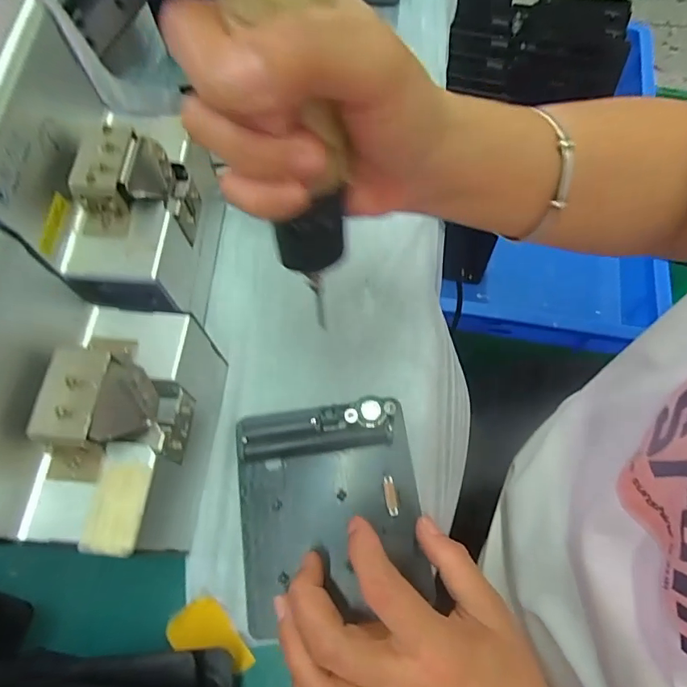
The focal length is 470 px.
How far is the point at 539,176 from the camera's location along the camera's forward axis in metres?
0.244

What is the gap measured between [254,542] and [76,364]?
0.464 feet

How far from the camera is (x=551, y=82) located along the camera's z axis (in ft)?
2.205

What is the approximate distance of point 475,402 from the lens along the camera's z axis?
787 mm

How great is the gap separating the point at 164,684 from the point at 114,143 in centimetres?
28.4

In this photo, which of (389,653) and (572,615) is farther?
(572,615)

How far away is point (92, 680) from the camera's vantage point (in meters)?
0.202

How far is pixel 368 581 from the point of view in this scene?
0.686 ft

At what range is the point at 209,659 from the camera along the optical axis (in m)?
0.234

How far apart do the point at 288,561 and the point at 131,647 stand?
10.0cm

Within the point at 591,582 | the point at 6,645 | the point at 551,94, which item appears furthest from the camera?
the point at 551,94

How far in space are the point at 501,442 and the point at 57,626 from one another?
0.657m

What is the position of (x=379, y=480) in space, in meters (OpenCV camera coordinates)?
(0.024, 0.092, 0.300)

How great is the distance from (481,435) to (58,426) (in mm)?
675

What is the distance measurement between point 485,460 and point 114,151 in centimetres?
67.0

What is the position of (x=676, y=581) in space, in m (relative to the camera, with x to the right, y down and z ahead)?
(0.166, 0.119, 0.210)

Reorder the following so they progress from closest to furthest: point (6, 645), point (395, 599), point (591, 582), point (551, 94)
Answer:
point (395, 599)
point (6, 645)
point (591, 582)
point (551, 94)

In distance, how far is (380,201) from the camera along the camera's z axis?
227mm

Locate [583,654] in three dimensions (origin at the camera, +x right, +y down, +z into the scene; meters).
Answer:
(0.167, 0.217, 0.293)

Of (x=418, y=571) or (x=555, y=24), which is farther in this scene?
(x=555, y=24)

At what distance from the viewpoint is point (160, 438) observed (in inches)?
9.27

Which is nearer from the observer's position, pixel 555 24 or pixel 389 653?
pixel 389 653

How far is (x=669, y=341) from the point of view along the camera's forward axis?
26.9 centimetres
